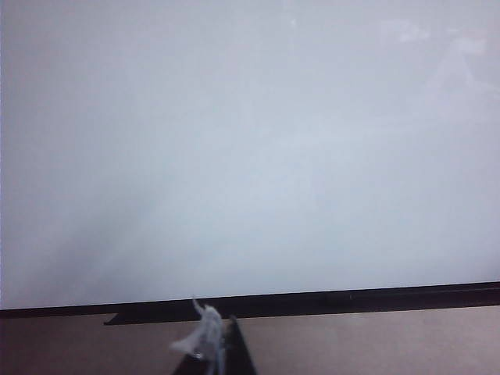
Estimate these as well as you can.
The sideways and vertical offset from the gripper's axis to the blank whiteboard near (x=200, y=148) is 6 cm left and 8 cm down.
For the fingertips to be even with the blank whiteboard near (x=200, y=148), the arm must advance 32 cm.
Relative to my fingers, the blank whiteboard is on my left.
